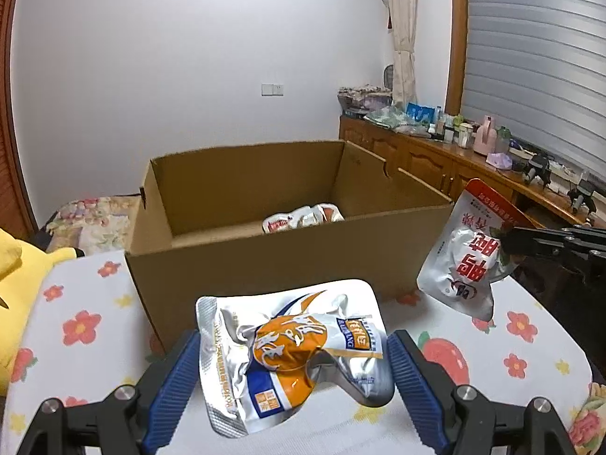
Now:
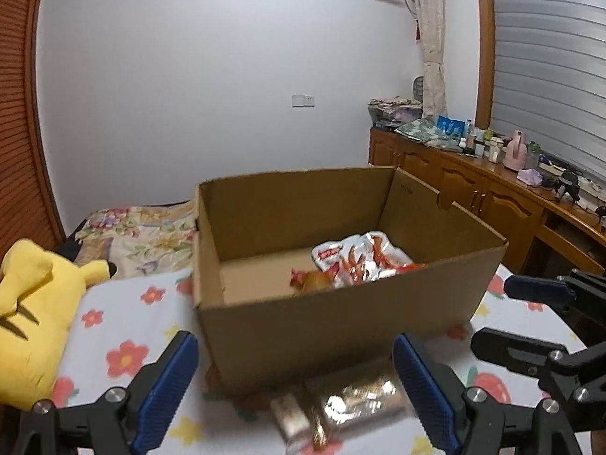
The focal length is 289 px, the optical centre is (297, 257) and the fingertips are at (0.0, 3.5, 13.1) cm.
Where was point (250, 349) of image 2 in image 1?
[181, 301]
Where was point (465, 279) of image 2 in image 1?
[406, 237]
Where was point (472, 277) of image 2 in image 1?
[414, 236]
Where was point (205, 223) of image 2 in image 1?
[156, 196]
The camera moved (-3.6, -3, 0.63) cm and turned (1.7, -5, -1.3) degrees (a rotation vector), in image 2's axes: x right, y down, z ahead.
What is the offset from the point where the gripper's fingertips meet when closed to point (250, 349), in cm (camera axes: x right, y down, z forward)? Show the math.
In image 1: (181, 301)
Lens distortion: small
Without the rotation = (181, 301) rotated by (-1.7, 5, 1.3) degrees = (208, 306)
Shift in y = 306 - 349 = -43 px
Pixels from centre = 306 - 257 = 49 px
Depth = (focal length * move down - pixels from centre * move ahead) / shift = (289 * (-3) - 49 * 0.63) / (-43) = (-867 - 30.87) / (-43) = -897.87 / (-43) = 20.9 cm
Right of the camera ~ -3.5 cm
Down from the camera ~ 7.0 cm
From the fingertips = (right, down, depth) - fingertips = (-3.5, 7.0, 20.9) - (0.0, 3.5, 13.1) = (-3.5, 3.5, 7.8) cm
Between the fingers? no
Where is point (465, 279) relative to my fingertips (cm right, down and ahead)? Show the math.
In image 1: (406, 237)
Lens distortion: too large to triangulate
Depth by eye ~ 24.7 cm
Right of the camera ~ 16.4 cm
Down from the camera ~ 2.2 cm
From the fingertips = (right, down, depth) - fingertips = (16.4, 2.2, 24.7) - (0.0, 3.5, 13.1) = (16.4, -1.3, 11.6) cm
Between the fingers? no
